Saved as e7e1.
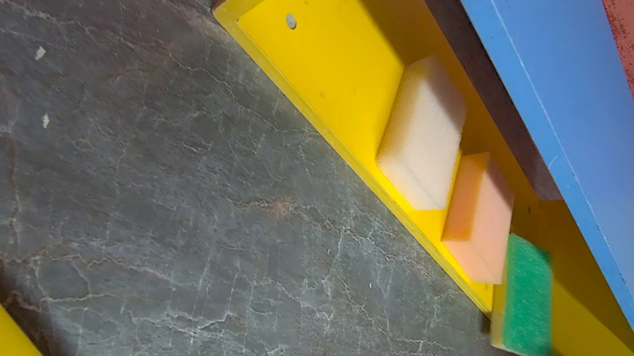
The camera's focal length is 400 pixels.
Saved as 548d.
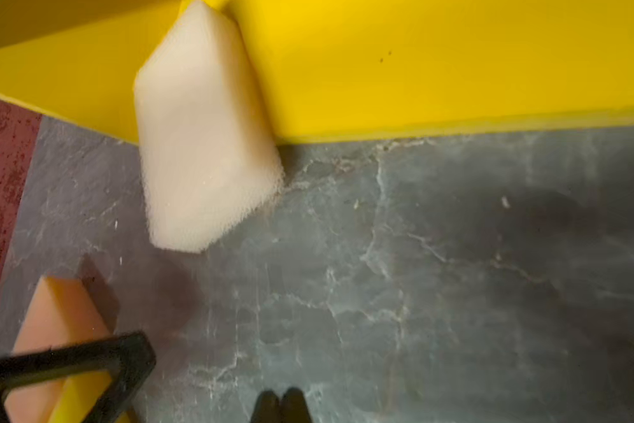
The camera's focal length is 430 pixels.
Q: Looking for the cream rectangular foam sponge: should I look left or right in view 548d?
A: left
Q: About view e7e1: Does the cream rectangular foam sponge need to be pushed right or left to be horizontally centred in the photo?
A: left
